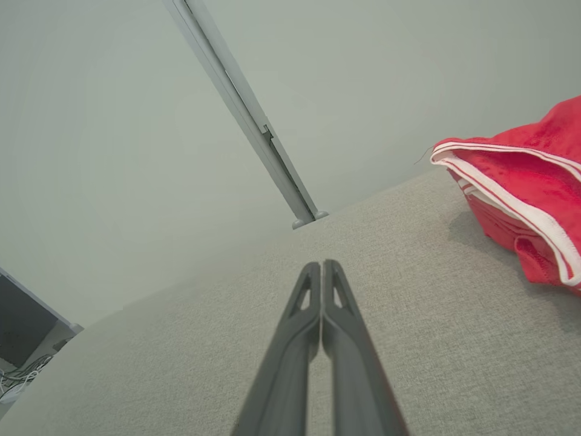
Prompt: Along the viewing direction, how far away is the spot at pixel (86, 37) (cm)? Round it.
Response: 70 centimeters.

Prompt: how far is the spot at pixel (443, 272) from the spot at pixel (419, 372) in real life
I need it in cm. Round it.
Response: 10 centimeters.

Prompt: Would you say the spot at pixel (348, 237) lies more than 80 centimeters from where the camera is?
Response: Nope.

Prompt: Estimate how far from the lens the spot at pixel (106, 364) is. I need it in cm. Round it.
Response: 44 centimeters.

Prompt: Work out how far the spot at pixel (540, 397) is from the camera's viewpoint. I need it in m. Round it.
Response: 0.15 meters.

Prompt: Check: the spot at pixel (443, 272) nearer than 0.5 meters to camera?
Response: Yep.

